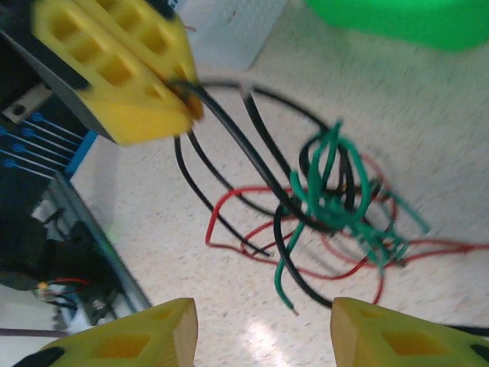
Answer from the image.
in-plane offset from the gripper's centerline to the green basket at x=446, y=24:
Right: 14 cm, then up: 8 cm
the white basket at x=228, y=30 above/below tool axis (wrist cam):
Up: 8 cm
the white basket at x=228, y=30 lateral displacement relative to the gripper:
Left: 4 cm
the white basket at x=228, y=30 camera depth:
36 cm
